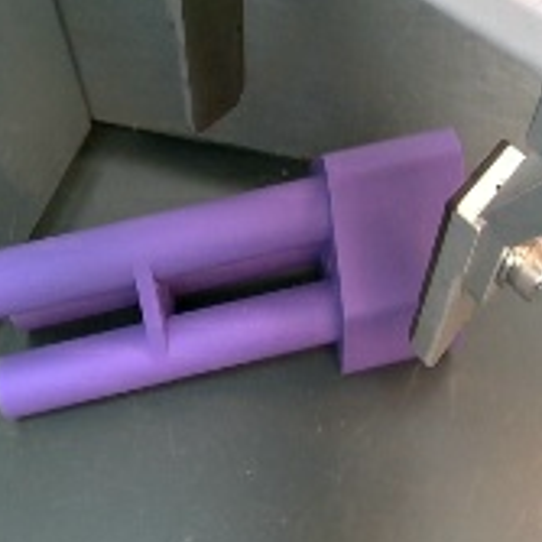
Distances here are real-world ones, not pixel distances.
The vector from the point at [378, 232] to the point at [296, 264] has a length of 0.044 m.
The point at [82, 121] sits 0.224 m from the camera.
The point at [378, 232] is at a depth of 0.150 m.
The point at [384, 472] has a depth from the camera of 0.155 m.
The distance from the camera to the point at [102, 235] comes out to 0.153 m.
